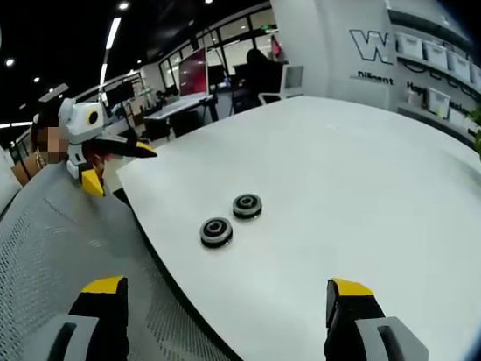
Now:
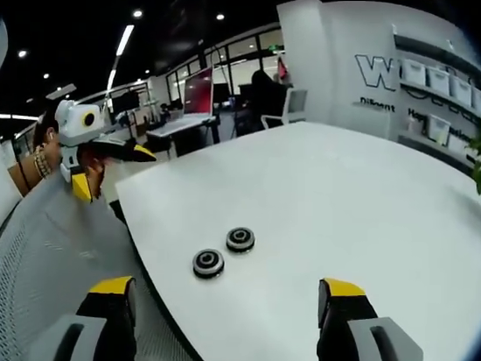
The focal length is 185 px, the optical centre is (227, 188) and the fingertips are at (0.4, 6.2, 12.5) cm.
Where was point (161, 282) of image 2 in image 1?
[168, 259]
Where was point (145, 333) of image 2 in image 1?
[154, 312]
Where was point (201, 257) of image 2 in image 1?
[208, 226]
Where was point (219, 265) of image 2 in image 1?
[227, 233]
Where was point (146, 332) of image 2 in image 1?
[155, 311]
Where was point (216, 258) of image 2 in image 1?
[224, 226]
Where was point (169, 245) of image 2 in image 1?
[174, 220]
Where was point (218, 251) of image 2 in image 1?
[225, 219]
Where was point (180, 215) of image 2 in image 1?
[184, 190]
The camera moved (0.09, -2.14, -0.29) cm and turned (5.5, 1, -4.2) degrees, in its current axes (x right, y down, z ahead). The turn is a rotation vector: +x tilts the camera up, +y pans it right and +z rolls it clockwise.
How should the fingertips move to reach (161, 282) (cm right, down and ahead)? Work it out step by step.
Same point in image 1: (168, 259)
Lens distortion: too large to triangulate
Estimated depth ≈ 22.3 cm
Right of the camera ≈ -9.3 cm
Down from the camera ≈ 13.1 cm
From the fingertips = (right, down, depth) - fingertips = (-9.3, 13.1, 22.3) - (0.4, 6.2, 12.5) = (-9.7, 6.9, 9.8) cm
Between the fingers? no
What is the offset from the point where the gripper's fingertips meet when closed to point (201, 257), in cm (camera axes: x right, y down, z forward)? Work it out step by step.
Same point in image 1: (208, 226)
Lens distortion: too large to triangulate
Estimated depth ≈ 23.7 cm
Right of the camera ≈ -3.5 cm
Down from the camera ≈ 9.2 cm
From the fingertips = (right, down, depth) - fingertips = (-3.5, 9.2, 23.7) - (0.4, 6.2, 12.5) = (-3.9, 3.0, 11.2) cm
Between the fingers? no
